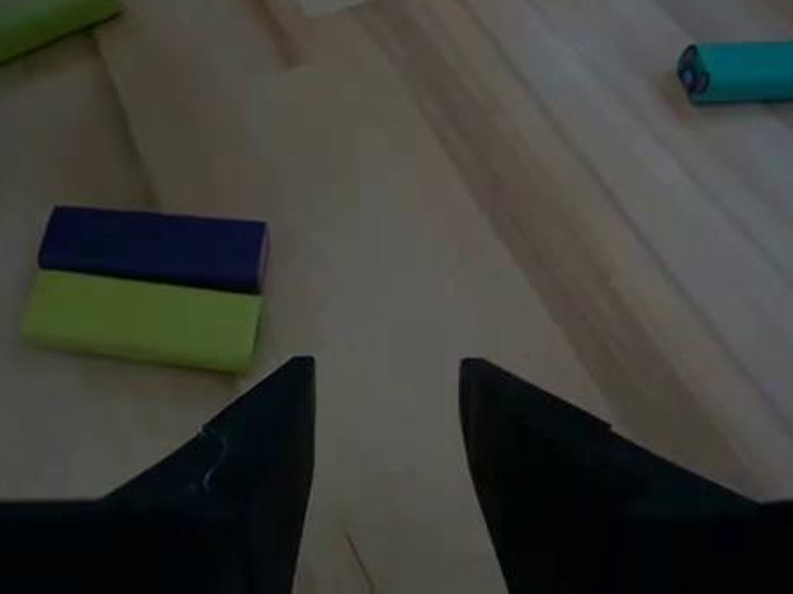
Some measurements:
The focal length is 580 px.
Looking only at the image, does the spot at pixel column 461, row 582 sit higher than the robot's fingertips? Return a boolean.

False

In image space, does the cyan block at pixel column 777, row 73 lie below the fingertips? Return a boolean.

False

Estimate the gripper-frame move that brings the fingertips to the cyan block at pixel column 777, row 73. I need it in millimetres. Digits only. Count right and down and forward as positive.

175, -53, 160

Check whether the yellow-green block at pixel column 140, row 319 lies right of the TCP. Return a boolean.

False

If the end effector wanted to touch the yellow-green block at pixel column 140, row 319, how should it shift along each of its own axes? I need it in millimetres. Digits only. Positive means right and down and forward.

-73, 20, 71

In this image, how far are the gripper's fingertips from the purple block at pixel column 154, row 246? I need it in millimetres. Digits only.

116

